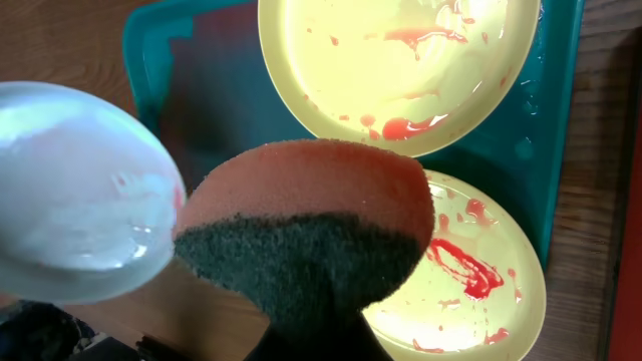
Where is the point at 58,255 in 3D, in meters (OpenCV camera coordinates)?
(-0.247, 0.073, 0.307)

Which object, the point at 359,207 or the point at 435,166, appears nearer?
the point at 359,207

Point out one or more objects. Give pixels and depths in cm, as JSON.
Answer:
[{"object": "blue plate", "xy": [70, 192], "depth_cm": 29.1}, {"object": "tray floor", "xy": [216, 95], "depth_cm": 33.5}]

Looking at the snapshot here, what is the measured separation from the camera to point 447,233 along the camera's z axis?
10.13 inches

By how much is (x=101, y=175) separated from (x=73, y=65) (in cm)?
26.8

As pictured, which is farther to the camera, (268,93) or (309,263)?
(268,93)

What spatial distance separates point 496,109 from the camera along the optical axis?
22.0 cm

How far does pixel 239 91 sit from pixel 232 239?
27.3cm

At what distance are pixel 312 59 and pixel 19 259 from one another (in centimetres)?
31.9

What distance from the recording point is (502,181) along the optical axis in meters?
0.232

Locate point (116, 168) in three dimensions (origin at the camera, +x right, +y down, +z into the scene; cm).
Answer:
(-17.7, -0.9, 28.4)

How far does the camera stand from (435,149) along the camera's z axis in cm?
23.5

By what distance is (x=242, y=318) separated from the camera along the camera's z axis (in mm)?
442

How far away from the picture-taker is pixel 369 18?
0.230 m

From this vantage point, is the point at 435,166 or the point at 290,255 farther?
the point at 435,166

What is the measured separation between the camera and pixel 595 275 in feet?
0.732

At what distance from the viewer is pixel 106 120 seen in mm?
258

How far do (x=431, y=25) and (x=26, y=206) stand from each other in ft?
1.191
